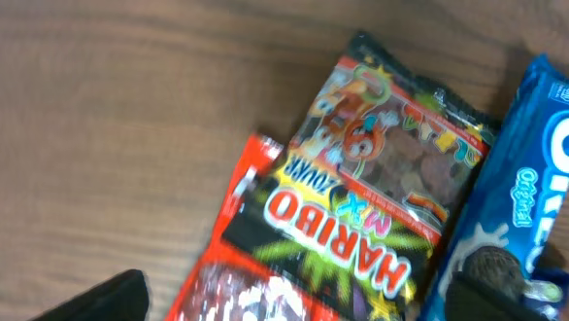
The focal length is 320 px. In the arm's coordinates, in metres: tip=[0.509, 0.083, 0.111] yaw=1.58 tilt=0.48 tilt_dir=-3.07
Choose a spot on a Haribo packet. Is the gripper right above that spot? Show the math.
Haribo packet: pixel (370, 195)
Spot straight below the gripper: (296, 237)
Offset right in the image ≈ 0.044 m
Offset up in the image ≈ 0.025 m
Image right, in the arm's axes = (cos(yaw), sin(yaw)) = (cos(1.58), sin(1.58)) = (-0.009, 1.000)
Image up, in the arm's axes = (-sin(yaw), cos(yaw)) = (-1.000, -0.009)
Move = offset right × image right + offset up × image up = 0.044 × (-0.009, 1.000) + 0.025 × (-1.000, -0.009) = (-0.025, 0.044) m
New position = tip + move = (0.509, 0.083) + (-0.025, 0.044) = (0.484, 0.127) m
Distance to move = √((-0.025)² + 0.044²) = 0.051 m
Lined up (within 0.02 m)? 0.051 ≥ 0.02, so no
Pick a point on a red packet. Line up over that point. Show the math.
Red packet: pixel (262, 306)
Spot straight below the gripper: (296, 237)
Offset right in the image ≈ -0.019 m
Offset up in the image ≈ -0.041 m
Image right, in the arm's axes = (cos(yaw), sin(yaw)) = (cos(1.58), sin(1.58)) = (-0.009, 1.000)
Image up, in the arm's axes = (-sin(yaw), cos(yaw)) = (-1.000, -0.009)
Move = offset right × image right + offset up × image up = -0.019 × (-0.009, 1.000) + (-0.041) × (-1.000, -0.009) = (0.041, -0.019) m
New position = tip + move = (0.509, 0.083) + (0.041, -0.019) = (0.550, 0.064) m
Distance to move = √(0.041² + (-0.019)²) = 0.045 m
Lined up before the move (within 0.02 m)? 0.045 ≥ 0.02, so no
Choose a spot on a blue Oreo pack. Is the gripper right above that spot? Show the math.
Blue Oreo pack: pixel (529, 210)
Spot straight below the gripper: (296, 237)
Offset right in the image ≈ 0.126 m
Offset up in the image ≈ 0.019 m
Image right, in the arm's axes = (cos(yaw), sin(yaw)) = (cos(1.58), sin(1.58)) = (-0.009, 1.000)
Image up, in the arm's axes = (-sin(yaw), cos(yaw)) = (-1.000, -0.009)
Move = offset right × image right + offset up × image up = 0.126 × (-0.009, 1.000) + 0.019 × (-1.000, -0.009) = (-0.020, 0.126) m
New position = tip + move = (0.509, 0.083) + (-0.020, 0.126) = (0.489, 0.209) m
Distance to move = √((-0.020)² + 0.126²) = 0.128 m
Lined up (within 0.02 m)? 0.128 ≥ 0.02, so no
